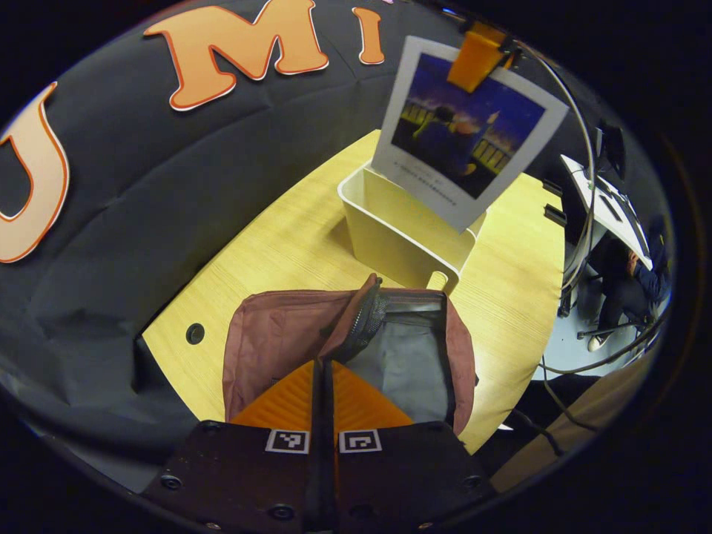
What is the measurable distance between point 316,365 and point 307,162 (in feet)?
2.082

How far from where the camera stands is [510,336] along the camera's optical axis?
1.280 feet

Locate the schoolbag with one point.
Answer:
[287, 338]

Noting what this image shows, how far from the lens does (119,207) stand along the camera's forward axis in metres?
0.221

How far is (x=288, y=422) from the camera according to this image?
0.075 m

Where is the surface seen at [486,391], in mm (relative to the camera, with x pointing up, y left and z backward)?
(-253, -258, -336)

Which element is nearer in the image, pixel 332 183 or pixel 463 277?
pixel 463 277

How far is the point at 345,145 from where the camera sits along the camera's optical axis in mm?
717

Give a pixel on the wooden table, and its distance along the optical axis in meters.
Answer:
(279, 244), 0.534 meters

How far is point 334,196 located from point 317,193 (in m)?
0.048

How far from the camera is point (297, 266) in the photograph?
1.648ft

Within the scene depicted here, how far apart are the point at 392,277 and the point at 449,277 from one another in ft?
0.484

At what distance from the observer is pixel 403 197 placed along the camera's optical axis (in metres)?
0.397

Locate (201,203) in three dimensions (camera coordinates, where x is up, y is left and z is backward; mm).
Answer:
(149, 302, -384)

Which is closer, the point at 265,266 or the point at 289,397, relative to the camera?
the point at 289,397

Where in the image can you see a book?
(463,134)

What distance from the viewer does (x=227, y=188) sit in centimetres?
42.4

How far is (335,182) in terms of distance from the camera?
0.651m

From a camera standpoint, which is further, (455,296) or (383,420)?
(455,296)

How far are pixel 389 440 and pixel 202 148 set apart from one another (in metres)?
0.485

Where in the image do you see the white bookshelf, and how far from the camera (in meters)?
(397, 234), 0.346 meters
